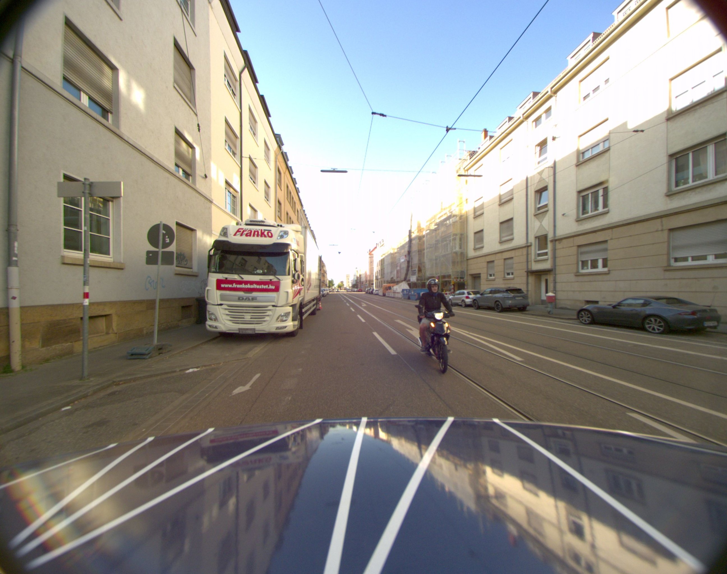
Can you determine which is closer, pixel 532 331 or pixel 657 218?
pixel 532 331

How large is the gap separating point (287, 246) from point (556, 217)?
17.6 metres

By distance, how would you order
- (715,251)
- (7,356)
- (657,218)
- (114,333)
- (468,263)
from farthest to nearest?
(468,263) → (657,218) → (715,251) → (114,333) → (7,356)

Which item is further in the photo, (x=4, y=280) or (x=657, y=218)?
(x=657, y=218)

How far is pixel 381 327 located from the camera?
10656 mm

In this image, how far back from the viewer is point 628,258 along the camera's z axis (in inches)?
494

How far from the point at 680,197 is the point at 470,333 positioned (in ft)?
36.0

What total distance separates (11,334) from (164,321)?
413 cm

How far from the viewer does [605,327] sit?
10.5m

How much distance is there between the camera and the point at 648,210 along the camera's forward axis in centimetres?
1171

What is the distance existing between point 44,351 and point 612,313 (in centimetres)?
1649

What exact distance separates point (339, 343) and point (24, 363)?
6247 mm

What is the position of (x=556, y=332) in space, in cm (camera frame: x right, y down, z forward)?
(688, 154, 920)

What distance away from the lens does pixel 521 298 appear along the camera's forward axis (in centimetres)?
1574

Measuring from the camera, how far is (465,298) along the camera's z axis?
68.9ft

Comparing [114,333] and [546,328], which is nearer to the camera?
[114,333]

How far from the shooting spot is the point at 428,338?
493 centimetres

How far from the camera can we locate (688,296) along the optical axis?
10.4 meters

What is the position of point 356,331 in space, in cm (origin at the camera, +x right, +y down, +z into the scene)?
(-31, 159, 968)

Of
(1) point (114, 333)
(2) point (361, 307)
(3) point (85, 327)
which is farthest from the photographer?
(2) point (361, 307)

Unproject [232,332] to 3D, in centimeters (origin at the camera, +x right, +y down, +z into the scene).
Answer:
(-359, 116, 694)

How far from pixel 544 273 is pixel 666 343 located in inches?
427

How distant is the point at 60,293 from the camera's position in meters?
5.32
